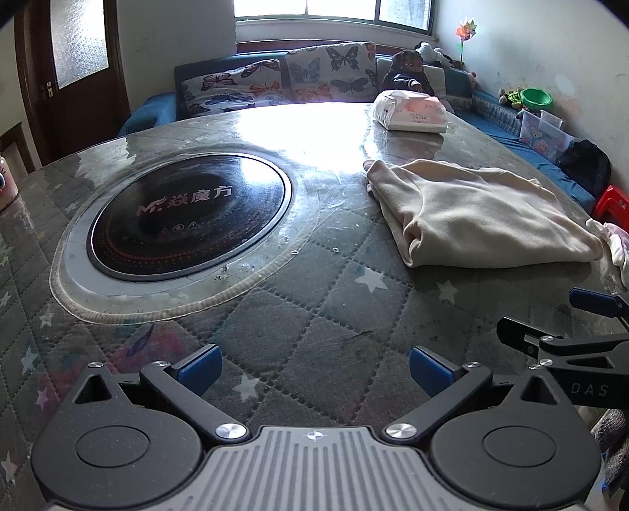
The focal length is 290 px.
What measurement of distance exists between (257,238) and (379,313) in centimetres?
12.1

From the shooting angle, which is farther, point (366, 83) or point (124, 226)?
point (366, 83)

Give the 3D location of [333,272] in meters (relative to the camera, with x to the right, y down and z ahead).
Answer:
(0.014, -0.003, 0.218)

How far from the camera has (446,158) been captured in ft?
1.255

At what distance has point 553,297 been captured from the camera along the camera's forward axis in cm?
20.4

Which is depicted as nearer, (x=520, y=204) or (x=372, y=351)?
(x=372, y=351)

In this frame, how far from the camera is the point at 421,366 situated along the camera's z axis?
0.122m

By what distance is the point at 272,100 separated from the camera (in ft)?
4.716

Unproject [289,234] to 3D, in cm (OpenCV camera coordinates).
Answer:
(-2.2, -3.6, 24.6)

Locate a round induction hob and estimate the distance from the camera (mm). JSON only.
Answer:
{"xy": [189, 214], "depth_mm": 272}

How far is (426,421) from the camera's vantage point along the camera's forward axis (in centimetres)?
6.4

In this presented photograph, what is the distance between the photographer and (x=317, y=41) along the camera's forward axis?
5.712ft

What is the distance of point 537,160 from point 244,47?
6.952 ft

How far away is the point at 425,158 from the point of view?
376 millimetres

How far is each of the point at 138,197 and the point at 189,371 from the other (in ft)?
0.942

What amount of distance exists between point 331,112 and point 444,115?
21.7 centimetres

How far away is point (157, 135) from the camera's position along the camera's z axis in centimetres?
44.5

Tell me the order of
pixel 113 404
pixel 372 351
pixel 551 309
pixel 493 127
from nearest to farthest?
pixel 113 404, pixel 372 351, pixel 551 309, pixel 493 127
